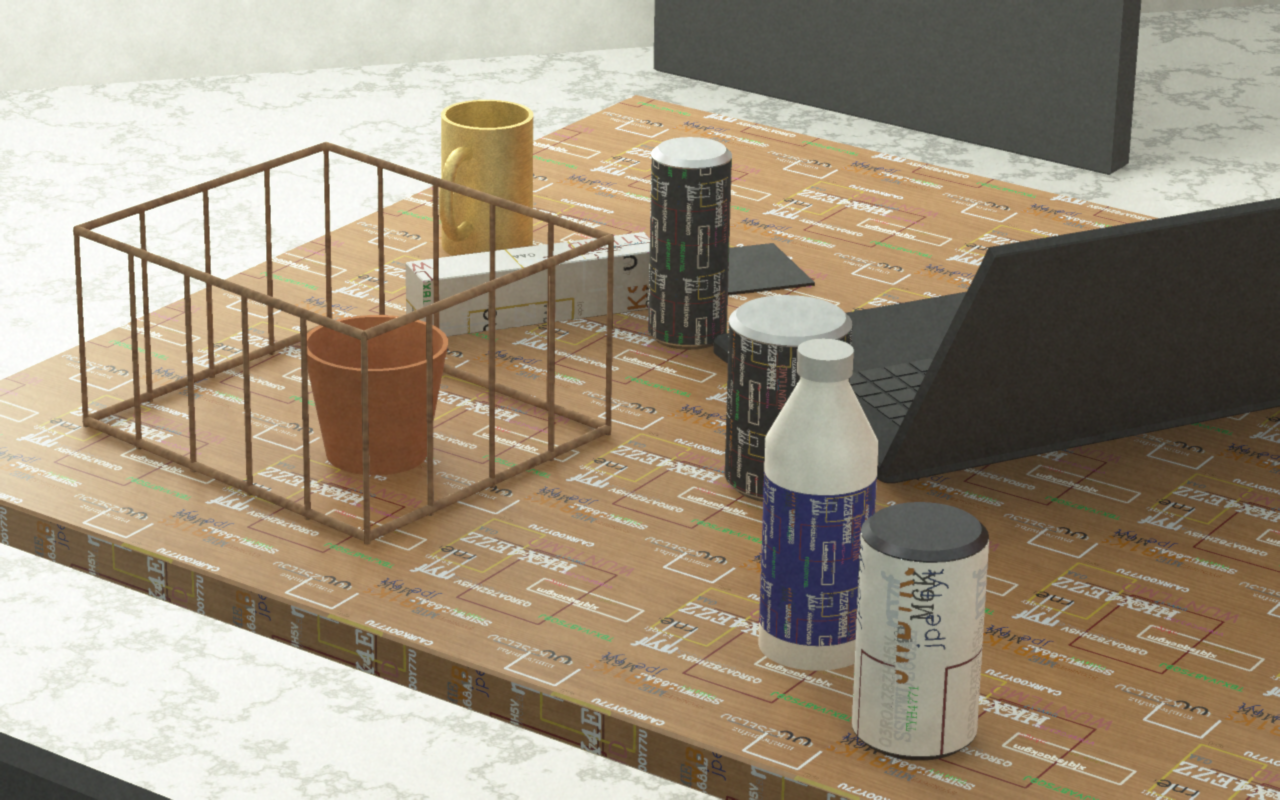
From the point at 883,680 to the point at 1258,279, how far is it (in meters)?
0.449

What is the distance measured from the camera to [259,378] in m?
2.280

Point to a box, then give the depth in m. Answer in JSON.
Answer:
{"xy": [530, 292], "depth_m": 2.361}

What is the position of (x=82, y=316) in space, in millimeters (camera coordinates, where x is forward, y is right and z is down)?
(2175, -346, -52)

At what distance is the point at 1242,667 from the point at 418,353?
0.559m

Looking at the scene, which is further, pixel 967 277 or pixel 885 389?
pixel 967 277

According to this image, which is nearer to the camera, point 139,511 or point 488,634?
point 488,634

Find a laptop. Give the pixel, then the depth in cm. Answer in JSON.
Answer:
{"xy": [1076, 343], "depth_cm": 209.6}

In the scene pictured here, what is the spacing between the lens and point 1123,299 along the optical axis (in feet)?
6.807

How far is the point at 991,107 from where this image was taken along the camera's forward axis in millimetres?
4662

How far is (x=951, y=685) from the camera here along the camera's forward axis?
1.813 m

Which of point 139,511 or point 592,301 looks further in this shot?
point 592,301

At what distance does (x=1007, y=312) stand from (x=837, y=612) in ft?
0.766

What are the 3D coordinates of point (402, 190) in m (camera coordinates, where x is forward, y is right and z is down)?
(4.498, -0.305, -0.269)

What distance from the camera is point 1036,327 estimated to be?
2.062m

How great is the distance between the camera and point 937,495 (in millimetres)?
2132

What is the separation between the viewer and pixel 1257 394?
2.243 m

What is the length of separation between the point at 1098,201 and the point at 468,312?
7.468 ft

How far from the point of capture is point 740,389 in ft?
6.883
